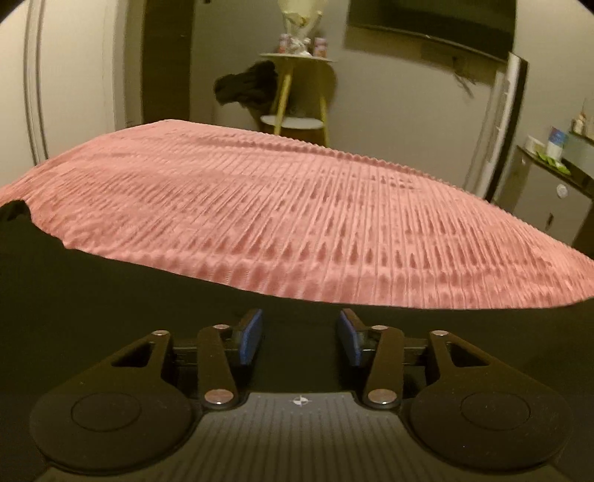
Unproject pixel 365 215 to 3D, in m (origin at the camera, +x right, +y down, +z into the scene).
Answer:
(0.066, -0.036, 0.270)

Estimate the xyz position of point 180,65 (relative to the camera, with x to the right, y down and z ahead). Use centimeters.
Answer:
(-107.7, -170.0, 193.2)

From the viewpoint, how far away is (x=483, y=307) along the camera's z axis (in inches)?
7.07

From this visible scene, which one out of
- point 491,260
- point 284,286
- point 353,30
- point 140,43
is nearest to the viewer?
point 284,286

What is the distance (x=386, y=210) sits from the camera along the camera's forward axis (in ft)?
0.924

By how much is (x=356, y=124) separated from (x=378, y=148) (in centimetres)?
21.3

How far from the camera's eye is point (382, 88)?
4.668ft

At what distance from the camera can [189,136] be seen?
1.399 ft

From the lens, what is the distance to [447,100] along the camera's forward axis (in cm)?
126.1

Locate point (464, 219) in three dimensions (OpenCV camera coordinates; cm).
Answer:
(19.1, -3.7, 28.0)

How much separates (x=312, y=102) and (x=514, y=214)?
53.69 inches

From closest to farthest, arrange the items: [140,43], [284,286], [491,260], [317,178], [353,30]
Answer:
1. [284,286]
2. [491,260]
3. [317,178]
4. [353,30]
5. [140,43]

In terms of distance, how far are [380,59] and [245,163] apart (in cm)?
153.3

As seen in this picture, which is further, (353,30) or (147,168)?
(353,30)

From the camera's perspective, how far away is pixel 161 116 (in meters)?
2.292

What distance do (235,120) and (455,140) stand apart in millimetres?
1363

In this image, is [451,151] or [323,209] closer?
[323,209]

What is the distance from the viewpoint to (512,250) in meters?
0.238

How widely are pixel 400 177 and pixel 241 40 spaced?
6.692 ft

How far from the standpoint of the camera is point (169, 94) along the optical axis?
2131mm

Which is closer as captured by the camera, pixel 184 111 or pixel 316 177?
pixel 316 177

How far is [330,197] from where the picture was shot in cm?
28.9

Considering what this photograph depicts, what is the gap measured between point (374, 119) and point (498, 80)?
2.744 feet
